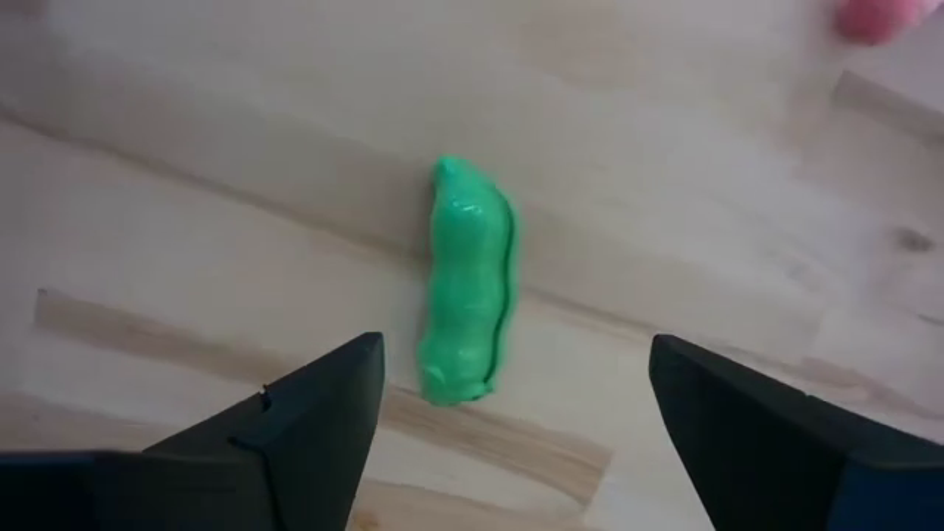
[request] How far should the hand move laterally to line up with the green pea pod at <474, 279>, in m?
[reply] left by 0.011 meters
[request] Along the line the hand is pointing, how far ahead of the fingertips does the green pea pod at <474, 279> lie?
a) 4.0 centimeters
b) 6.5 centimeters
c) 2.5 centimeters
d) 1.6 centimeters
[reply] b
